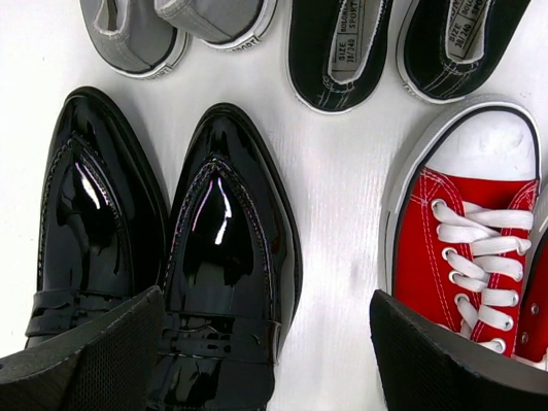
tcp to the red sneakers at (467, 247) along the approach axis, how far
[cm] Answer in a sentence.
Measured along the approach axis, the fingertips are short of the red sneakers at (467, 247) by 8.0 centimeters.
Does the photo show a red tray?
no
